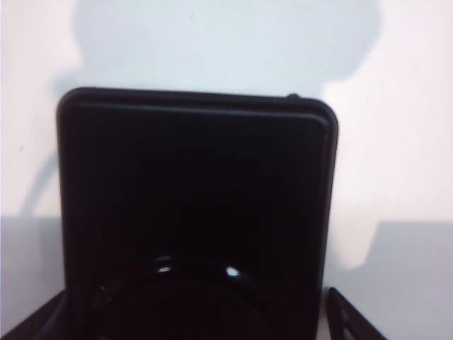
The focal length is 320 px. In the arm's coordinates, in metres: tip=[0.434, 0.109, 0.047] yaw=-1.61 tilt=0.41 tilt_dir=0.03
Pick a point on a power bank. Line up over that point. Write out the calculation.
Power bank: pixel (195, 213)
Spot straight below the gripper: (200, 294)
Offset right in the picture: about 0.000 m
Offset up in the picture: about 0.027 m
Picture right, in the arm's axes = (cos(yaw), sin(yaw)) = (cos(-1.61), sin(-1.61)) = (-0.039, -0.999)
Picture up, in the arm's axes = (-sin(yaw), cos(yaw)) = (0.999, -0.039)
Move = offset right * picture right + offset up * picture up = 0.000 * (-0.039, -0.999) + 0.027 * (0.999, -0.039) = (0.027, -0.001) m
New position = tip + move = (0.434, 0.109) + (0.027, -0.001) = (0.461, 0.108) m
Length of the move = sqrt(0.027^2 + (-0.001)^2) = 0.027 m
Lined up before moving (within 0.02 m)? 0.027 >= 0.02, so no
